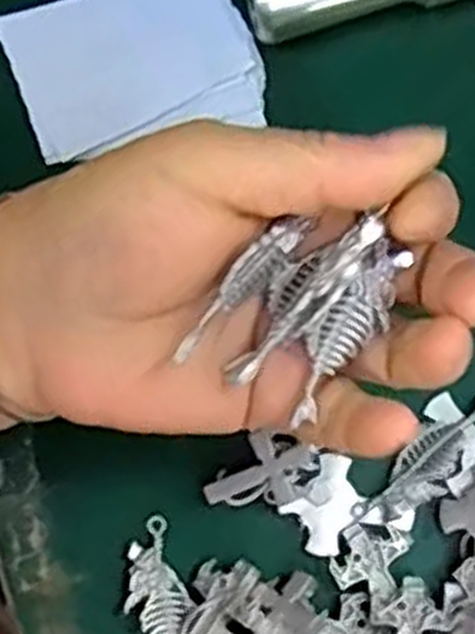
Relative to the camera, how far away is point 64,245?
22.3 cm

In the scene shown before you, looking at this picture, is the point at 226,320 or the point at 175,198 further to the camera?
the point at 226,320

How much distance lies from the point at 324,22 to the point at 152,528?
17.6 cm

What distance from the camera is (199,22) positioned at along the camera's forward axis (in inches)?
13.38

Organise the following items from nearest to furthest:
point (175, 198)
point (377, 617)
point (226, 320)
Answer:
point (175, 198) < point (226, 320) < point (377, 617)

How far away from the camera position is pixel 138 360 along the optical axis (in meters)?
0.234

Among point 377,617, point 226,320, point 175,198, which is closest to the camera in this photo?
point 175,198

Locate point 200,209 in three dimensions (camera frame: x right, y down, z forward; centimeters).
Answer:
(-0.8, -2.4, 21.8)

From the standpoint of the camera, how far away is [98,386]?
9.23 inches

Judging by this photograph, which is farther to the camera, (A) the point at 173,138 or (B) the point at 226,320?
(B) the point at 226,320

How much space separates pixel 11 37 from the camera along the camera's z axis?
0.342 m

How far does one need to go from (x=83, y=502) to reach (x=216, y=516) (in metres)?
0.043

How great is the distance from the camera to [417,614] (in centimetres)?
27.7

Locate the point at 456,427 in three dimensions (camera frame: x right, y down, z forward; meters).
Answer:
(0.069, 0.035, 0.298)

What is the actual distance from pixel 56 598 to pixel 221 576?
2.11 inches

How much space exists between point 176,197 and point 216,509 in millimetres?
122

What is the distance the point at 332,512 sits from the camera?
29.7 centimetres

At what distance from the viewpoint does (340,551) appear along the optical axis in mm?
293

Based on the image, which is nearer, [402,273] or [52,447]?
[402,273]

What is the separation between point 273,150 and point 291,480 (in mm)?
119

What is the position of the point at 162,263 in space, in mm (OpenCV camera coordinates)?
(-17, -12, 221)

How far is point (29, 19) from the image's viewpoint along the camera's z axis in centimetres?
34.4

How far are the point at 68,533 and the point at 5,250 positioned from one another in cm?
11.1
